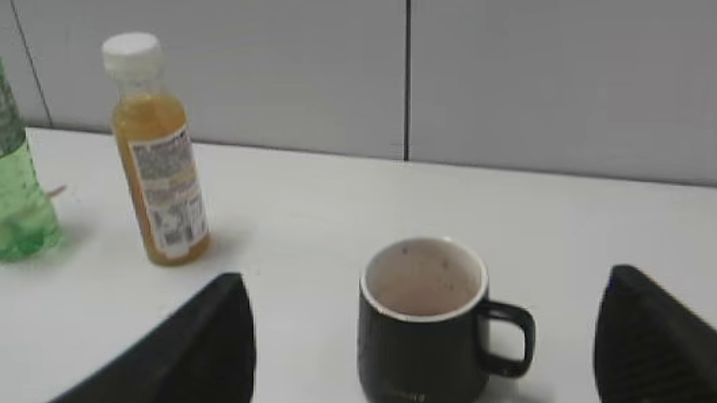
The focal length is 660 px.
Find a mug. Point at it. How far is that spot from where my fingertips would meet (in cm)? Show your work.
Where the fingertips would meet: at (430, 325), depth ≈ 12.1 cm
Mug: at (423, 349), depth ≈ 38.7 cm
Forward = object depth - fingertip depth = 38.7 - 12.1 = 26.6 cm
Right of the fingertips ≈ -0.6 cm
Down from the fingertips ≈ 7.0 cm
Straight-line distance = √(forward² + right² + down²) = √(26.6² + (-0.6)² + 7.0²) = 27.5 cm
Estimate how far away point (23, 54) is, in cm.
67.8
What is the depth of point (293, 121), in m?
0.678
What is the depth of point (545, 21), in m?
0.581
